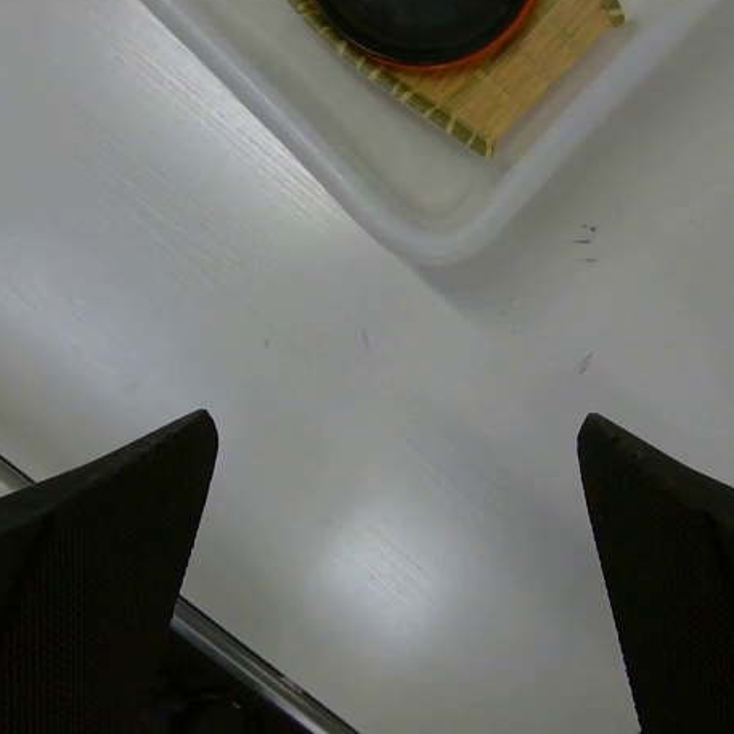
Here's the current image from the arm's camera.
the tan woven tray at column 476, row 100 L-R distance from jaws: Right: 40 millimetres
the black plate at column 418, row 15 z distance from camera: 399 millimetres
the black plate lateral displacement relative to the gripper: Right: 2 millimetres
